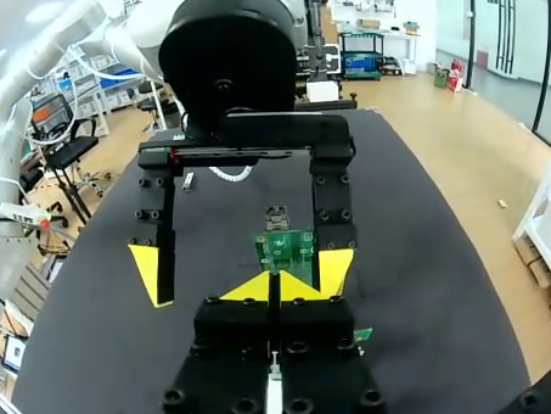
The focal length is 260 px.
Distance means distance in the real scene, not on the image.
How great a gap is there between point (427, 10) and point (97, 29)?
4812mm

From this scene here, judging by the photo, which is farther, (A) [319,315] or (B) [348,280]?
(B) [348,280]

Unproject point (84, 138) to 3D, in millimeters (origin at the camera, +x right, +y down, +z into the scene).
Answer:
(-1663, -542, 1714)

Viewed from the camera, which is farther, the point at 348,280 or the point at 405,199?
the point at 405,199

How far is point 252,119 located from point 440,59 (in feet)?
16.538

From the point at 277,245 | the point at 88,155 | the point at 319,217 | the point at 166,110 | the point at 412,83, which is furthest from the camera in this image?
the point at 412,83

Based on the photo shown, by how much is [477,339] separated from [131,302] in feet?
1.414

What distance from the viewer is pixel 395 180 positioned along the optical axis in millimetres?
422

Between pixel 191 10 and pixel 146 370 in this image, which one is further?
pixel 146 370

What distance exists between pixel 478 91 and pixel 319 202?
4541mm

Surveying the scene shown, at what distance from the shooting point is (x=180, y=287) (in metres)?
0.313

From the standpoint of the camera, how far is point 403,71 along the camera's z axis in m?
3.378

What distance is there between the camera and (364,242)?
0.335 meters

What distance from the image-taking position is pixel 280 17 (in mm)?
91

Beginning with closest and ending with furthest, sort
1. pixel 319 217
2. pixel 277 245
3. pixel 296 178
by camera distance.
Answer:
pixel 319 217, pixel 277 245, pixel 296 178

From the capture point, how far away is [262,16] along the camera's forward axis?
8.2 cm

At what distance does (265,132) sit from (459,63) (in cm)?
433.5

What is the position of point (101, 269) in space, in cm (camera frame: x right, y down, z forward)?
(-28.1, 10.9, 34.0)

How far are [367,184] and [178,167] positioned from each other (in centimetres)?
34.4

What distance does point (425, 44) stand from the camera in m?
3.230

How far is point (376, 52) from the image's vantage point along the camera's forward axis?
3.155m

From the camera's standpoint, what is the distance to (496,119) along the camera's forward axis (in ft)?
6.847

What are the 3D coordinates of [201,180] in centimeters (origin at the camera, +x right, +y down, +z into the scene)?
(-14.7, -5.0, 49.2)
